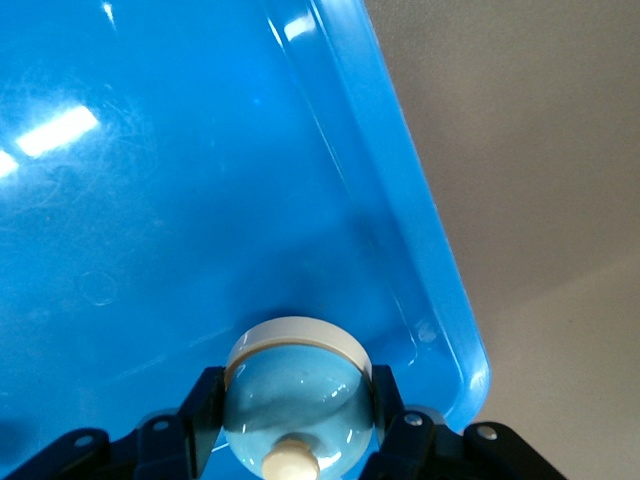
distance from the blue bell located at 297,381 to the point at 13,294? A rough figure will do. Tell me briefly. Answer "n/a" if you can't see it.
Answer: That's roughly 129mm.
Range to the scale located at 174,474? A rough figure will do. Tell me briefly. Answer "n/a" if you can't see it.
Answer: n/a
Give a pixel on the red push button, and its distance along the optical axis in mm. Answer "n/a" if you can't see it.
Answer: n/a
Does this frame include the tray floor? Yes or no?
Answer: yes
